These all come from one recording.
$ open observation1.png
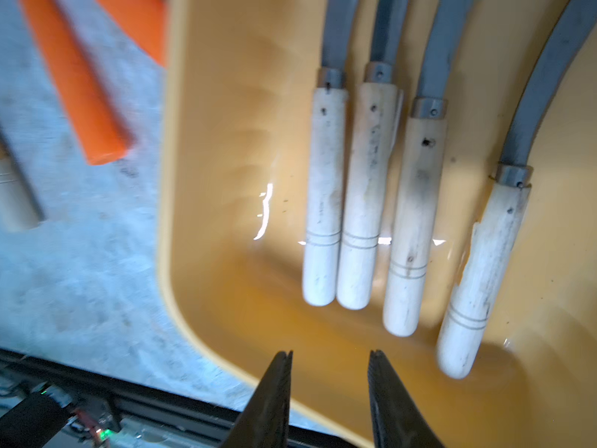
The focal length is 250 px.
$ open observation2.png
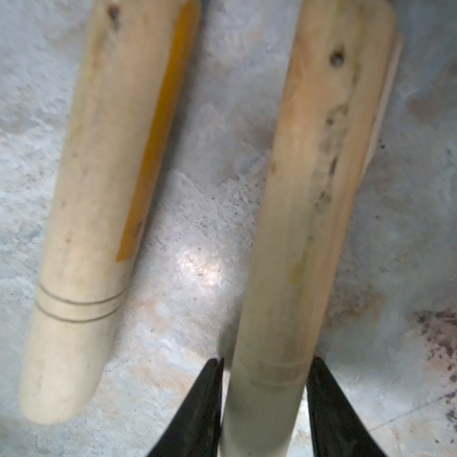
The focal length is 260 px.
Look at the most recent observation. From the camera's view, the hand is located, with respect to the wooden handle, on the right.
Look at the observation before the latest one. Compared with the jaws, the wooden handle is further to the right in the image.
